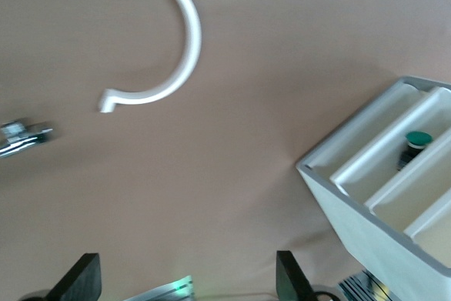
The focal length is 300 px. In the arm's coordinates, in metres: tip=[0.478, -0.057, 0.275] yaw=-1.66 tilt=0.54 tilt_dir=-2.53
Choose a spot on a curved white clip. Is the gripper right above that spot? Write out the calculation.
Curved white clip: at (112, 96)
Going straight down, the gripper lands at: (125, 105)
Error right in the picture ~ -0.013 m
Error up in the picture ~ 0.013 m
Picture right, in the arm's axes = (cos(yaw), sin(yaw)) = (cos(-1.66), sin(-1.66)) = (-0.089, -0.996)
Picture up, in the arm's axes = (-sin(yaw), cos(yaw)) = (0.996, -0.089)
Move = error right * picture right + error up * picture up = -0.013 * (-0.089, -0.996) + 0.013 * (0.996, -0.089) = (0.014, 0.012) m
Target = tip + move = (0.478, -0.057) + (0.014, 0.012) = (0.492, -0.045) m
Distance to move = sqrt(0.014**2 + 0.012**2) = 0.018 m
Lined up (within 0.02 m)? 0.018 < 0.02, so yes
